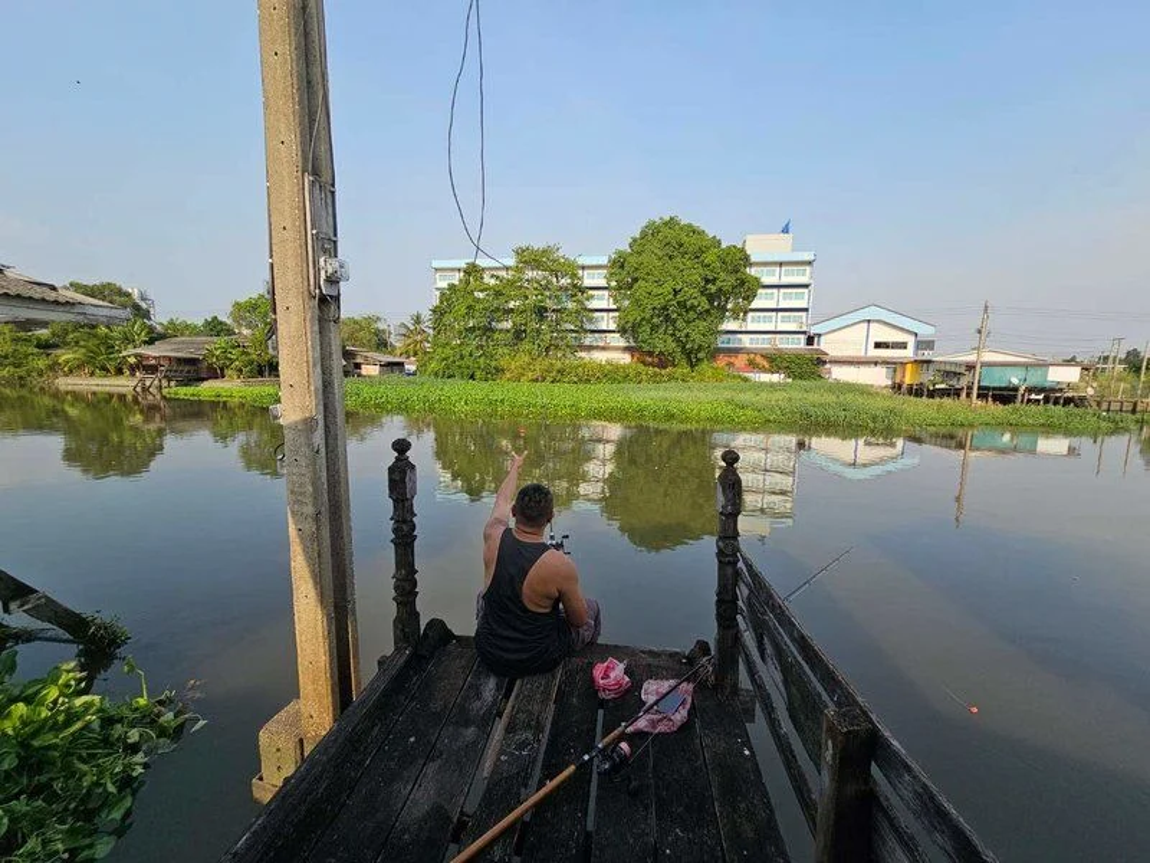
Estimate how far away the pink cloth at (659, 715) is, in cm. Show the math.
Endpoints: (628, 732), (694, 685)
True size ≈ 44.9 cm
Apparent size = √((694 - 628)² + (732 - 685)²) = 81 px
Focal length ≈ 560 px
Distance from the camera = focal length × true size / apparent size = 560 × 44.9 / 81 = 310.4 cm
